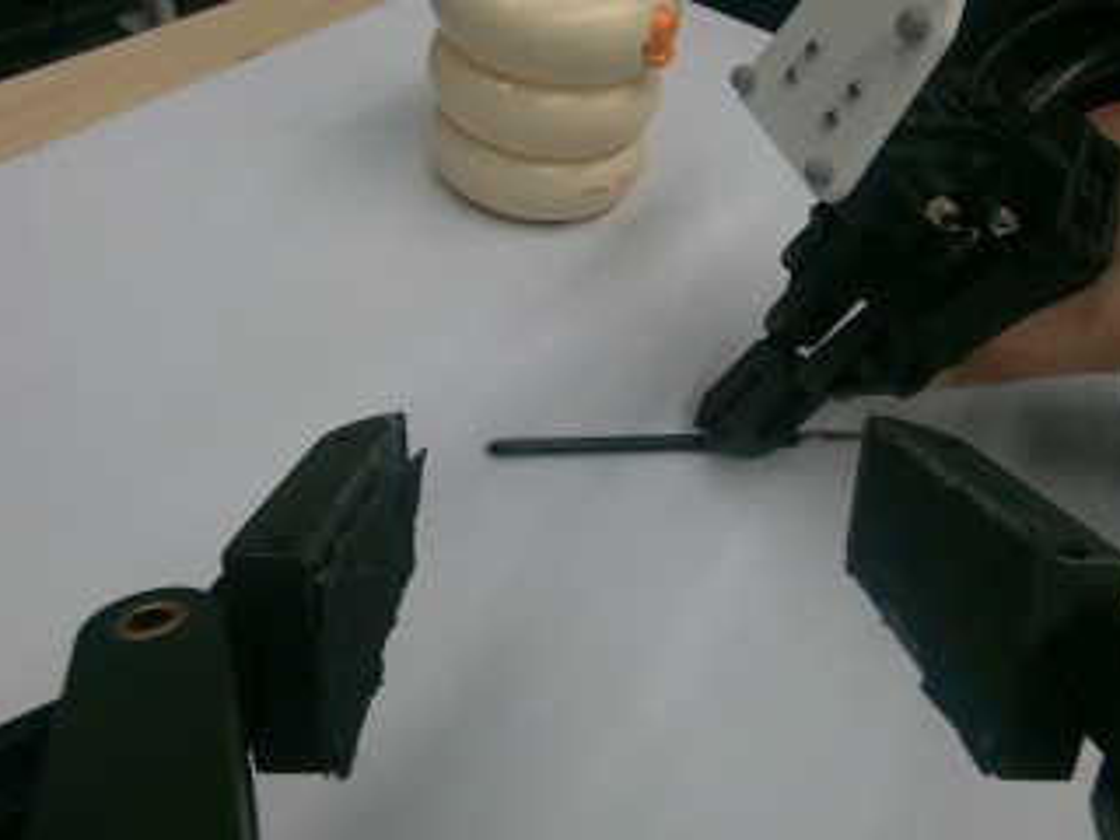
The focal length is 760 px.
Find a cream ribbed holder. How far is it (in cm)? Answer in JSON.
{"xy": [544, 64], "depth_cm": 28.3}
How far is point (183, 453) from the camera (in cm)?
24.2
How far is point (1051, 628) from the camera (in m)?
0.07
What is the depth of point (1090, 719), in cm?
7.0
